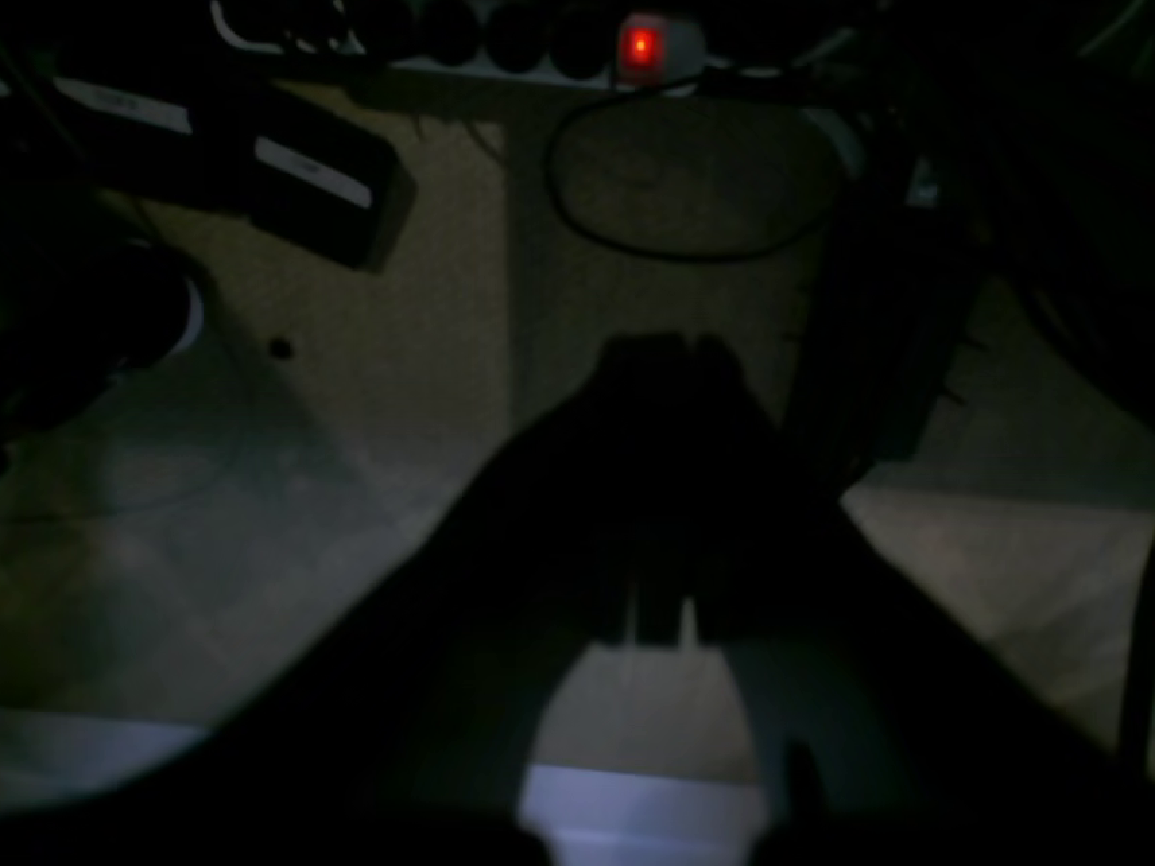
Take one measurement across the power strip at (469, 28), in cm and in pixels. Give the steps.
True span ≈ 32.4 cm
Edge pixels: (211, 0), (706, 54)
Span in pixels = √((706 - 211)² + (54 - 0)²) = 498 px
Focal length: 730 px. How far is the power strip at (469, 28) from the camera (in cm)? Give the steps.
Distance = focal length × true span / span in pixels = 730 × 32.4 / 498 = 47.5 cm
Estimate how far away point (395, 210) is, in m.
0.652
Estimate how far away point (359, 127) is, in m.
0.610
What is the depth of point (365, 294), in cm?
69.9
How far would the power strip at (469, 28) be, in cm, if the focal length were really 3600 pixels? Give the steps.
Distance = focal length × true span / span in pixels = 3600 × 32.4 / 498 = 234.2 cm
